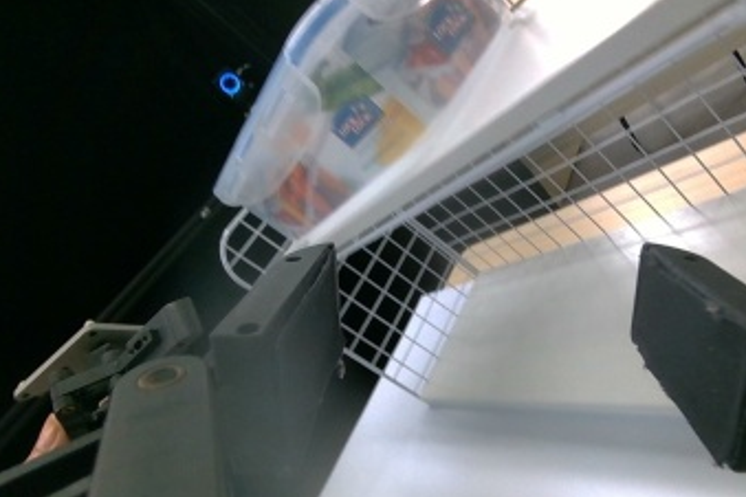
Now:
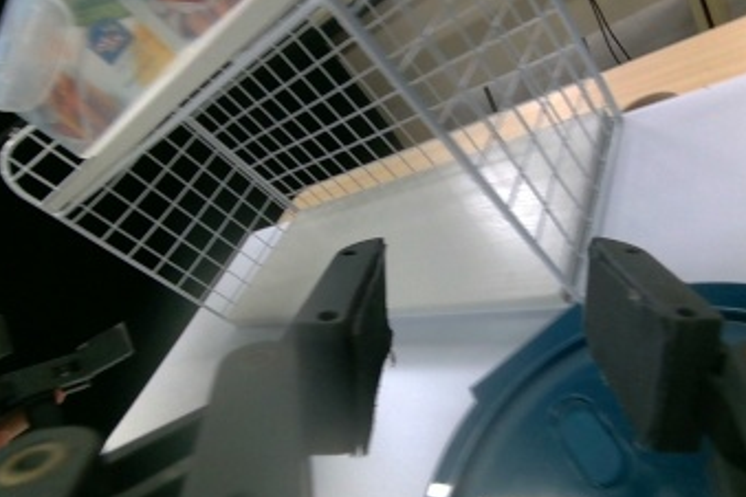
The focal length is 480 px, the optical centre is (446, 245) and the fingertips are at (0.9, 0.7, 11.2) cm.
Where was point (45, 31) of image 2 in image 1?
[291, 121]
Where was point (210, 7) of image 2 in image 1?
[455, 67]
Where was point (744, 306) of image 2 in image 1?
out of view
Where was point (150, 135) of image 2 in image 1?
[388, 219]
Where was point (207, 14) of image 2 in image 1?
[453, 75]
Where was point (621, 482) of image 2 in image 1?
out of view
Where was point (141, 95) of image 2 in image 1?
[379, 175]
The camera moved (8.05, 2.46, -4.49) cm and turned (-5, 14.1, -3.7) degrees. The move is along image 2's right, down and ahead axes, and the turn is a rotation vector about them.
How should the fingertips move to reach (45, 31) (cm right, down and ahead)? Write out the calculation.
In image 1: (291, 121)
Lens distortion: small
Corrected for the turn = (291, 121) rotated by (5, -14.1, 3.7) degrees = (150, 41)
Parallax in x = 150 − 45 = 105 px
Pixels from centre = 150 − 446 = -296 px
Depth = (focal length × move right − pixels from centre × move ahead) / parallax = (480 × 8.05 − (-296) × (-4.49)) / 105 = (3864 − 1329.04) / 105 = 2534.96 / 105 = 24.1 cm
Right of the camera ≈ -20.3 cm
Down from the camera ≈ -10.8 cm
Offset = (right, down, depth) − fingertips = (-20.3, -10.8, 24.1) − (0.9, 0.7, 11.2) = (-21.2, -11.5, 12.9) cm
Between the fingers? no
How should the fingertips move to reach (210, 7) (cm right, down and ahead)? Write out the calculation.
In image 1: (455, 67)
Lens distortion: small
Corrected for the turn = (455, 67) rotated by (5, -14.1, 3.7) degrees = (347, 10)
Parallax in x = 347 − 210 = 137 px
Pixels from centre = 347 − 446 = -99 px
Depth = (focal length × move right − pixels from centre × move ahead) / parallax = (480 × 8.05 − (-99) × (-4.49)) / 137 = (3864 − 444.51) / 137 = 3419.49 / 137 = 25.0 cm
Right of the camera ≈ -12.4 cm
Down from the camera ≈ -12.5 cm
Offset = (right, down, depth) − fingertips = (-12.4, -12.5, 25.0) − (0.9, 0.7, 11.2) = (-13.3, -13.2, 13.8) cm
Between the fingers? no
